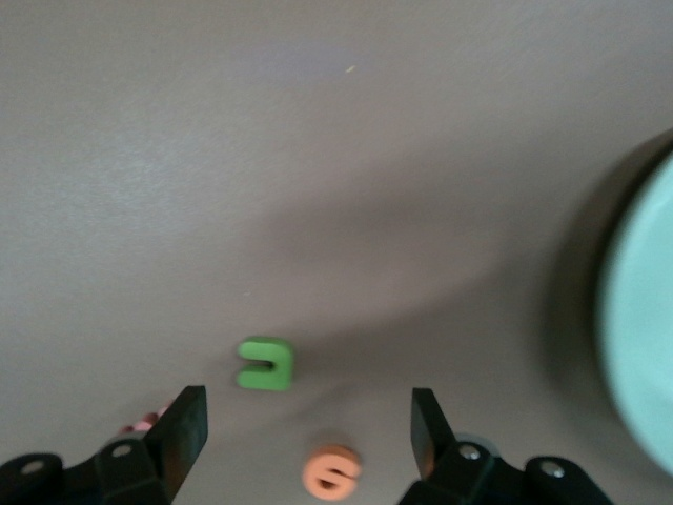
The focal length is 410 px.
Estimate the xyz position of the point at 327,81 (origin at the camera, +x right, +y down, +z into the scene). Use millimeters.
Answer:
(-5, -76, 180)

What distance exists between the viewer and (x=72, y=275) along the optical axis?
0.616 ft

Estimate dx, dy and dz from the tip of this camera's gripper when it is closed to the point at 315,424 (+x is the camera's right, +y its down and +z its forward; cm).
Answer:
(-0.1, 2.5, 3.9)

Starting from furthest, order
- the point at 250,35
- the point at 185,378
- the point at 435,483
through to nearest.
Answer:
the point at 185,378 > the point at 250,35 > the point at 435,483

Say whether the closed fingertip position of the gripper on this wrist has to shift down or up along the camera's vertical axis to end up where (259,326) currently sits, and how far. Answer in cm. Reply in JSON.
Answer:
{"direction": "up", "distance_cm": 2.5}

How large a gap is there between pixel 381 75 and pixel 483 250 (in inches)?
3.67

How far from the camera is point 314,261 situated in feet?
0.63

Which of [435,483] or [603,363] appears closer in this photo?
[435,483]

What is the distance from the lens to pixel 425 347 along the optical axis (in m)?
0.20

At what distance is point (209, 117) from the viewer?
180mm

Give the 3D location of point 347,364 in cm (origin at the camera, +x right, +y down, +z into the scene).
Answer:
(0.4, 5.4, 19.9)

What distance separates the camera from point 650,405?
19.2 centimetres

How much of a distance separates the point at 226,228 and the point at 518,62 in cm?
15.2

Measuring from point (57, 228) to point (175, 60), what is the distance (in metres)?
0.09

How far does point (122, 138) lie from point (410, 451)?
204 millimetres

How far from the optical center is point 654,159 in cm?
18.8

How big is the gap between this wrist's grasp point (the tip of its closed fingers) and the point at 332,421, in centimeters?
4.7

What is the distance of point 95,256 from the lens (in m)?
0.19

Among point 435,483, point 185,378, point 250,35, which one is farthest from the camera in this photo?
point 185,378

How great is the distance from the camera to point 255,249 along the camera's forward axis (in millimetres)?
189

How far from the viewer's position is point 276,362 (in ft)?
0.63

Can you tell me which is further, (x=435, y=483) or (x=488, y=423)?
(x=488, y=423)

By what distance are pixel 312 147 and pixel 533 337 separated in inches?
5.53

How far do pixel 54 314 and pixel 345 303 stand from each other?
137 millimetres

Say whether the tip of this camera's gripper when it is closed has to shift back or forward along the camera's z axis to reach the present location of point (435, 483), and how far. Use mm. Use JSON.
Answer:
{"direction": "back", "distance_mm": 71}

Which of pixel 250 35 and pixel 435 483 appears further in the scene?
pixel 250 35

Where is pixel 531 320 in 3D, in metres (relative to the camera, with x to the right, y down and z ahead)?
(0.094, 0.032, 0.198)
